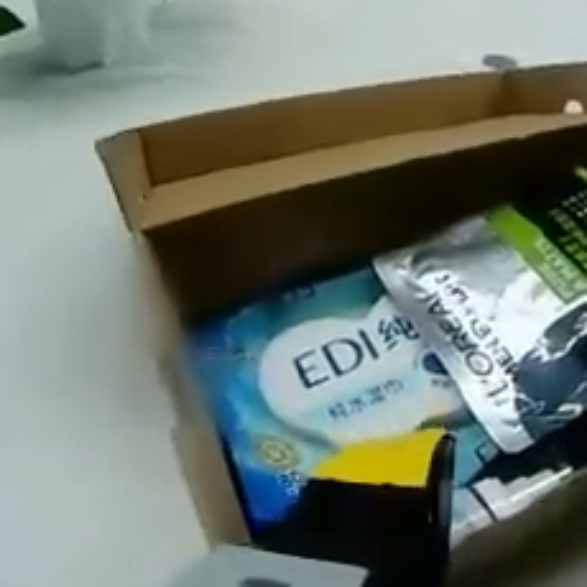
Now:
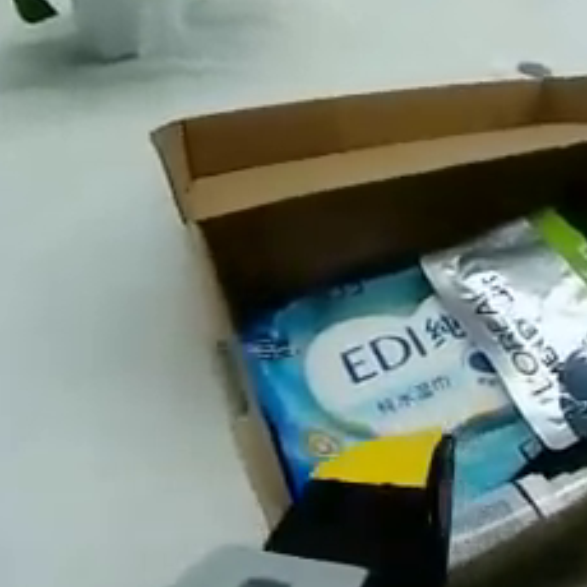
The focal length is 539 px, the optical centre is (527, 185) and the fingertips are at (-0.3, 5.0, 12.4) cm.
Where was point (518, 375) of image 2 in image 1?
[472, 376]
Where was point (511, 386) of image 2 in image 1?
[465, 388]
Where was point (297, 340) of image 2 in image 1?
[251, 347]
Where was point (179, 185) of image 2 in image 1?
[131, 193]
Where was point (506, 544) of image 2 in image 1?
[463, 548]
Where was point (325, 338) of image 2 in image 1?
[278, 343]
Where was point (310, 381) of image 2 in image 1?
[263, 388]
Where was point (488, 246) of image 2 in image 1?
[445, 243]
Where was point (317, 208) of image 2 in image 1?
[270, 210]
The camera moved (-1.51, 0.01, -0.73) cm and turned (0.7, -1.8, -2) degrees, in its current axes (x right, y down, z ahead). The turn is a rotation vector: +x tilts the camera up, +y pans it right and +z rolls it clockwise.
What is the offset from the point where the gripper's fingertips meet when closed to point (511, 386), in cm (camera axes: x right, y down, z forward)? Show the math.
In image 1: (465, 388)
Lens distortion: too large to triangulate
Estimated depth ≈ 21.5 cm
Right of the camera ≈ -0.7 cm
Down from the camera ≈ 8.4 cm
Offset = (right, down, depth) - fingertips = (-0.7, 8.4, 21.5) - (-0.3, 5.0, 12.4) = (-0.4, 3.4, 9.1) cm
Between the fingers? no
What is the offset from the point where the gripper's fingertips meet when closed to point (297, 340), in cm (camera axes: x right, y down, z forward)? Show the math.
In image 1: (251, 347)
Lens distortion: too large to triangulate
Estimated depth ≈ 21.8 cm
Right of the camera ≈ -10.3 cm
Down from the camera ≈ 6.9 cm
Offset = (right, down, depth) - fingertips = (-10.3, 6.9, 21.8) - (-0.3, 5.0, 12.4) = (-10.0, 1.9, 9.4) cm
Between the fingers? no
